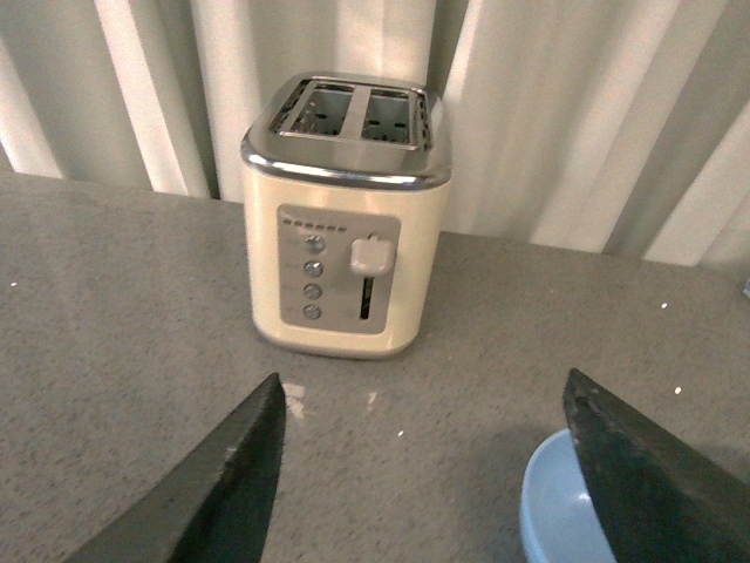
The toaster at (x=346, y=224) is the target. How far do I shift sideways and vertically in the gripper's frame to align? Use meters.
left: 0.029 / down: 0.060
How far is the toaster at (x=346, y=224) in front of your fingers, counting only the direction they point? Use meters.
0.240
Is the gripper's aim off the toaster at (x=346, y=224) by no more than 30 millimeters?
Nope
